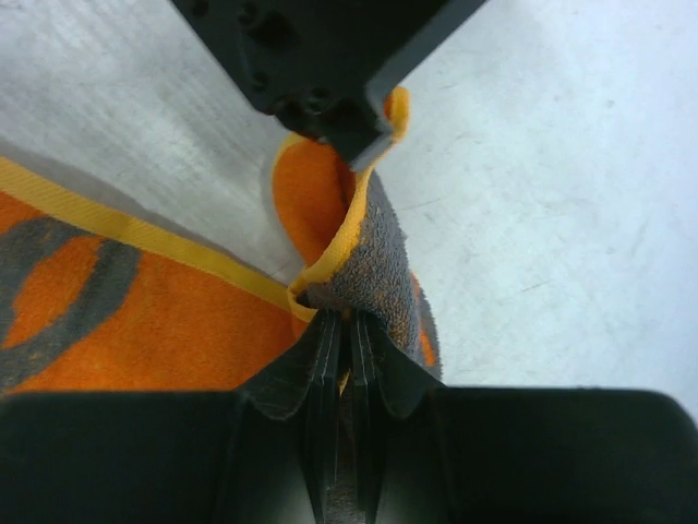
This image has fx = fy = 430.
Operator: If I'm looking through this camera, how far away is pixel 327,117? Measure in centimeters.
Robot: I'd say 7.4 cm.
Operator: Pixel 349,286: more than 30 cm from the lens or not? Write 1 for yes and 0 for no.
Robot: 0
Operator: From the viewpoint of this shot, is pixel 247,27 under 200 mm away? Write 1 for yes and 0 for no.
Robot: 1
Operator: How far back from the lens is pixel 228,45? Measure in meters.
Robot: Roughly 0.079 m.
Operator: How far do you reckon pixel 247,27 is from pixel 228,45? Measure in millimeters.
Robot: Just about 6 mm.
